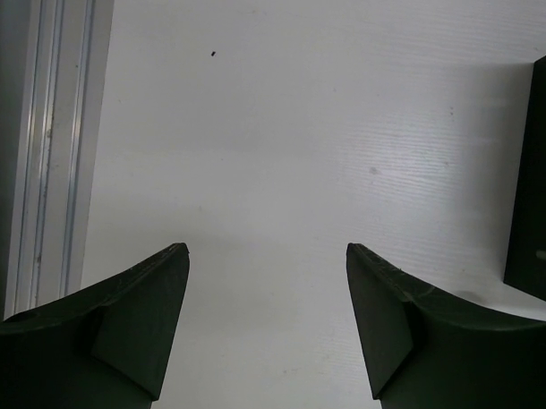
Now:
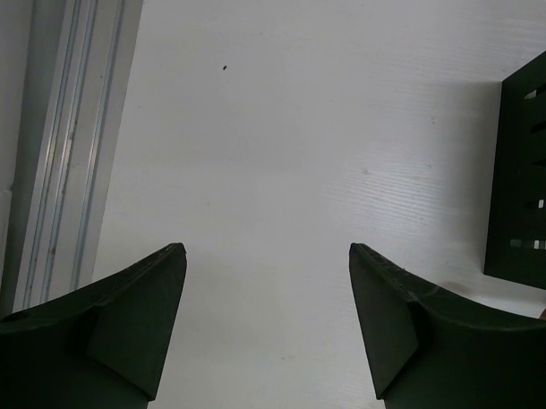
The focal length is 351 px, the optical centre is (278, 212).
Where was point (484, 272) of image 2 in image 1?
[504, 281]
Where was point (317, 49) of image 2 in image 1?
[319, 29]
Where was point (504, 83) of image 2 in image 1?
[536, 65]
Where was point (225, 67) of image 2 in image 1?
[213, 53]
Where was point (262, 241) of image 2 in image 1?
[260, 247]
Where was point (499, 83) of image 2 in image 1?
[531, 65]
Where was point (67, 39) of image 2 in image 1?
[38, 20]
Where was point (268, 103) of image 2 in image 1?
[265, 93]
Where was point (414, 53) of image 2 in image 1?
[432, 31]
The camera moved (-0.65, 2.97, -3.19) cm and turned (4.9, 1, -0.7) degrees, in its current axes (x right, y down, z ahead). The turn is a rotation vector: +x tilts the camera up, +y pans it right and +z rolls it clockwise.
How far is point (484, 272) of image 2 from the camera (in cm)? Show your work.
In image 1: (504, 281)
Lens distortion: small
With the camera's turn undone = (504, 281) rotated by (-4.9, -1, 0.7) degrees = (499, 315)
Disparity in y = 315 − 272 = 43 px
Pixels from centre = 315 − 212 = 103 px
Depth = (focal length × move down − pixels from centre × move ahead) ÷ disparity = (351 × 2.97 − 103 × (-3.19)) ÷ 43 = (1042.47 − (-328.57)) ÷ 43 = 1371.04 ÷ 43 = 31.9 cm
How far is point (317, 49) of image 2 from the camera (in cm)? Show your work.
In image 1: (319, 29)
Lens distortion: small
With the camera's turn undone = (319, 29) rotated by (-4.9, -1, 0.7) degrees = (313, 66)
Disparity in y = 66 − 49 = 17 px
Pixels from centre = 66 − 212 = -146 px
Depth = (focal length × move down − pixels from centre × move ahead) ÷ disparity = (351 × 2.97 − (-146) × (-3.19)) ÷ 17 = (1042.47 − 465.74) ÷ 17 = 576.73 ÷ 17 = 33.9 cm
